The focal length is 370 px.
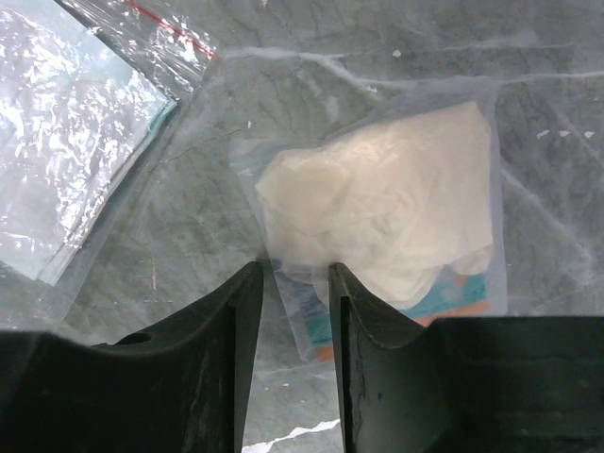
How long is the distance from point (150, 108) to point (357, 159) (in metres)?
0.075

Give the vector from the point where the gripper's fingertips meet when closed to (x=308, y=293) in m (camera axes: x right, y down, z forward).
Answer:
(0.003, 0.013, 0.008)

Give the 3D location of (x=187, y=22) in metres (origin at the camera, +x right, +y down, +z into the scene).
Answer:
(-0.040, -0.066, 0.121)

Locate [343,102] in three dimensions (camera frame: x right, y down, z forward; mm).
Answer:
(13, -44, 134)

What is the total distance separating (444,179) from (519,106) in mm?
39

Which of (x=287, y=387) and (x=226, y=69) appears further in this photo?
(x=287, y=387)

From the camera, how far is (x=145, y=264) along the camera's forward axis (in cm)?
14.8

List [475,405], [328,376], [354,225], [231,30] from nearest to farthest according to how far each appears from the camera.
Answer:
1. [475,405]
2. [231,30]
3. [354,225]
4. [328,376]

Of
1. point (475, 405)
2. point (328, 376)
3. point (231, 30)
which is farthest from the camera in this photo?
point (328, 376)

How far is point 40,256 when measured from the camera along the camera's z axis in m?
0.141

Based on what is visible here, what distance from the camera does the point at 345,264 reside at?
151 millimetres

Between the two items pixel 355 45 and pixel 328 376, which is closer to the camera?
pixel 355 45

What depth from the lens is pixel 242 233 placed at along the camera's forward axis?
0.147m

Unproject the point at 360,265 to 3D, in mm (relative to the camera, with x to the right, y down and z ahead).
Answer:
(21, 17, 151)

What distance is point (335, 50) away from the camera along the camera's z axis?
5.03 inches

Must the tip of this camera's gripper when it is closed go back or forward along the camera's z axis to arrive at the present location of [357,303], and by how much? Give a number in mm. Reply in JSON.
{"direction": "back", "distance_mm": 53}

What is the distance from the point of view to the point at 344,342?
0.336 feet

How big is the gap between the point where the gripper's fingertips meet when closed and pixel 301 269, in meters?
0.003

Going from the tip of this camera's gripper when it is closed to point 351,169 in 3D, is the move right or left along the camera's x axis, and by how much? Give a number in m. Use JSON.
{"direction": "right", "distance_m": 0.019}

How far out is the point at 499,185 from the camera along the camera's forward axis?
15.0 centimetres

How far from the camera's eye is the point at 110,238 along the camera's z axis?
5.64 inches

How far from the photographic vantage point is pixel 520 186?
151mm

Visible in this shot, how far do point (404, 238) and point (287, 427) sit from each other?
0.113 m

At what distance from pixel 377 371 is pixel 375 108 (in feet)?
0.331

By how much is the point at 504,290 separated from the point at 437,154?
0.244 ft

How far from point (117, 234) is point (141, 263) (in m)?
0.015
